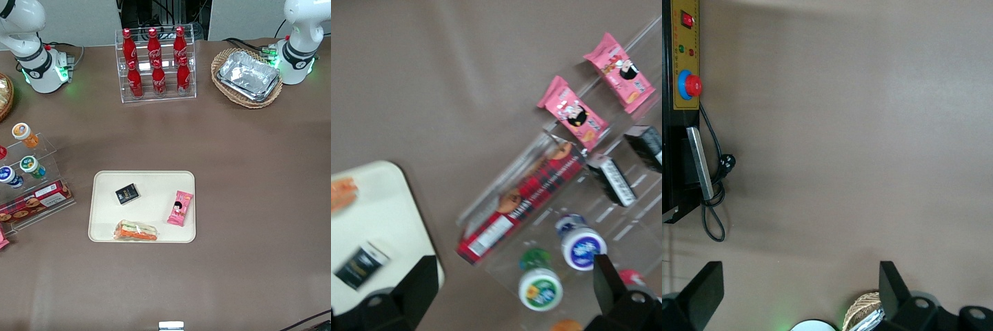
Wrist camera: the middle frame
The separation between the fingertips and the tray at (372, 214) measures 44.0 centimetres.
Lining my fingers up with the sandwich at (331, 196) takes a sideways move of 33.8 centimetres to the left.
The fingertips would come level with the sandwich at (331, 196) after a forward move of 29.0 centimetres.
